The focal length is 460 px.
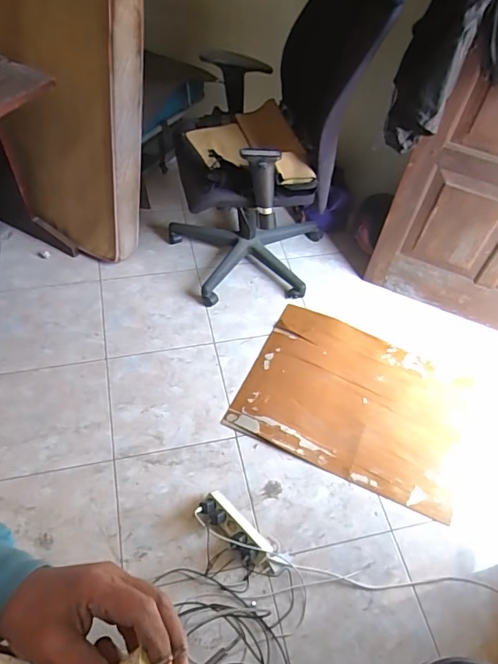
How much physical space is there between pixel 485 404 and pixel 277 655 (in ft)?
4.186

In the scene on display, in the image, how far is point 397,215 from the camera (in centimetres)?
178.3

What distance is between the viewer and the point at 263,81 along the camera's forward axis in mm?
1795

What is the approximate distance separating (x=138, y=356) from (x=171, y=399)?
0.239 metres

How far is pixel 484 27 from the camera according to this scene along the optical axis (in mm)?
1264

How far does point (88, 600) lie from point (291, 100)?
5.898 feet

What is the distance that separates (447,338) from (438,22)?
1.084 m

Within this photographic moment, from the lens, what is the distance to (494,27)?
1238 millimetres

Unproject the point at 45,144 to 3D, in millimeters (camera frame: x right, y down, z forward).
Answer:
(-759, -684, 1777)

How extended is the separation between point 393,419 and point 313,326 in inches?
18.53

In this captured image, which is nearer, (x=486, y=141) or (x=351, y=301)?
(x=486, y=141)

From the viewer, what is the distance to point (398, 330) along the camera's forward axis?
1.917 metres

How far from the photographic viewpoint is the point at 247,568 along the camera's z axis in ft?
4.072

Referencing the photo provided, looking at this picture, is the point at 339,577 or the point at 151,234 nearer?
the point at 339,577

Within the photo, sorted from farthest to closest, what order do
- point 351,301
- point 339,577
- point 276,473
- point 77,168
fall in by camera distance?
point 351,301 → point 77,168 → point 276,473 → point 339,577

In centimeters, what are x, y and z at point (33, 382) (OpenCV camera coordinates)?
(-75.9, 18.9, 159.8)

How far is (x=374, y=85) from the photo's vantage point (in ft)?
6.058

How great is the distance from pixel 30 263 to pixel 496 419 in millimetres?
2039

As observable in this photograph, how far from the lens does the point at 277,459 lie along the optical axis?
1.476 m

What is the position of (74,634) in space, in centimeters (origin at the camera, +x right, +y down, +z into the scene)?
(-12.2, 21.2, 30.1)

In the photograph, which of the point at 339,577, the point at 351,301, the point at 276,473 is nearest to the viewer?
the point at 339,577

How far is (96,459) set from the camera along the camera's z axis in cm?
144.0

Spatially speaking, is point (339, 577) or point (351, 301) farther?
point (351, 301)
